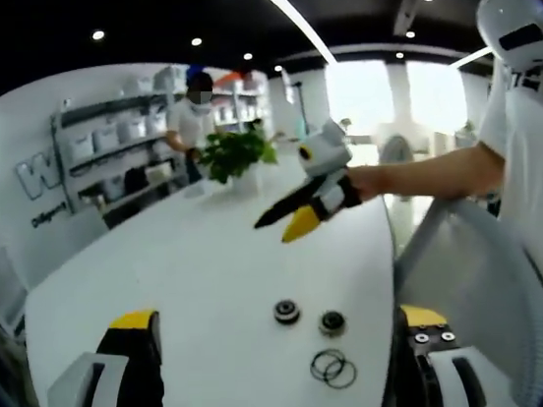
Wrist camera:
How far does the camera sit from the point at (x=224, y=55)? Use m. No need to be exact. Approx. 3.43 metres.
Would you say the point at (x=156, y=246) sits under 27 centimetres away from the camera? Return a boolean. False
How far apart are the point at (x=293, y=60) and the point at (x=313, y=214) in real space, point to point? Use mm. Approx. 5803 millimetres.
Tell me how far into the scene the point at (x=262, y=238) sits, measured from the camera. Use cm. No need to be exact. Approx. 56 centimetres.
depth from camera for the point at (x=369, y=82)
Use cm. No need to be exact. Approx. 401 centimetres.
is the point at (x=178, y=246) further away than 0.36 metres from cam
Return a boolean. True
